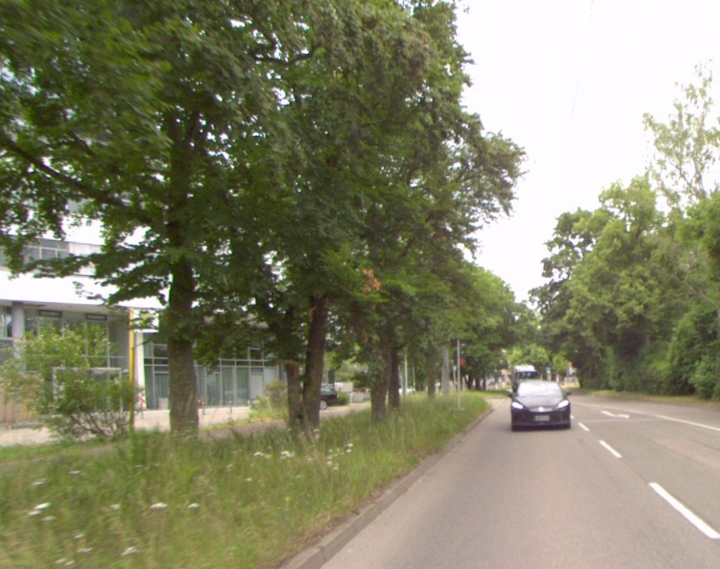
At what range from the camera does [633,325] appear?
116ft

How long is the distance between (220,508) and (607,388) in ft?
159

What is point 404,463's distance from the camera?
10662mm

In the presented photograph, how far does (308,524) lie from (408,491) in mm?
3087

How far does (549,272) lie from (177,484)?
48.3m

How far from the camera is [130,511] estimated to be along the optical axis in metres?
6.10

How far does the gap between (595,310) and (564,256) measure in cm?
1735

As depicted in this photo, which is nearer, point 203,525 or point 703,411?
point 203,525

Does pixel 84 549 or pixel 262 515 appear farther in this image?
pixel 262 515

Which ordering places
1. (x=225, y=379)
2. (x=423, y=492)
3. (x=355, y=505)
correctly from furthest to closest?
(x=225, y=379)
(x=423, y=492)
(x=355, y=505)

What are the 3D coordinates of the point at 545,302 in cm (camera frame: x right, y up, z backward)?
(1618, -130, -5155)

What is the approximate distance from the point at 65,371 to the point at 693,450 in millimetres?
14661

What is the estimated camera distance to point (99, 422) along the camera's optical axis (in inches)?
711

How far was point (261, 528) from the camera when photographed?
6.14m

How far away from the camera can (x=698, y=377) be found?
996 inches

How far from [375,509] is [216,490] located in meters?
1.84

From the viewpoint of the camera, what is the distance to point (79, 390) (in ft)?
55.8

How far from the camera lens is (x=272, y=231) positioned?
11.2 m

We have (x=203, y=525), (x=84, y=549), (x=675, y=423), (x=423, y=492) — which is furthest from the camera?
(x=675, y=423)

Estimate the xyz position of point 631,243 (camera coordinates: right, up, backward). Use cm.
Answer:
(1615, 271, -3476)

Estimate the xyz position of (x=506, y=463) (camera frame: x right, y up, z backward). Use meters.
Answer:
(2.88, -3.49, -11.56)

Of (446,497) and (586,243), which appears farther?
(586,243)

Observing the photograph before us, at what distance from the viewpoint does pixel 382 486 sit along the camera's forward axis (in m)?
8.43
